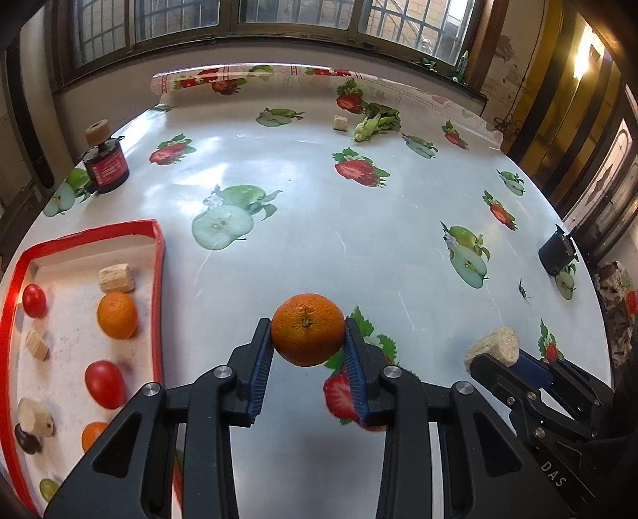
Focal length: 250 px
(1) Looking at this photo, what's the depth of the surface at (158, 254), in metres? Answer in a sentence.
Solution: Along the camera's viewing axis, the surface at (158, 254) is 0.162 metres out.
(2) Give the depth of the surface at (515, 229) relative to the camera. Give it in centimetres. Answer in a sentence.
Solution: The camera is separated from the surface at (515, 229) by 29.8 centimetres.
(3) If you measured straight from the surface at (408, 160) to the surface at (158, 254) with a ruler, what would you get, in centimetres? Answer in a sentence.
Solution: The surface at (408, 160) and the surface at (158, 254) are 36.4 centimetres apart.
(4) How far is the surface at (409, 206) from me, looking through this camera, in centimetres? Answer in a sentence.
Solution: The surface at (409, 206) lies at roughly 27.3 centimetres from the camera.
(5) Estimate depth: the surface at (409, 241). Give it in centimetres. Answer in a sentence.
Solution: The surface at (409, 241) lies at roughly 23.9 centimetres from the camera.
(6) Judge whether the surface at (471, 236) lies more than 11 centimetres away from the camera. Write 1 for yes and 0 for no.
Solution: 1
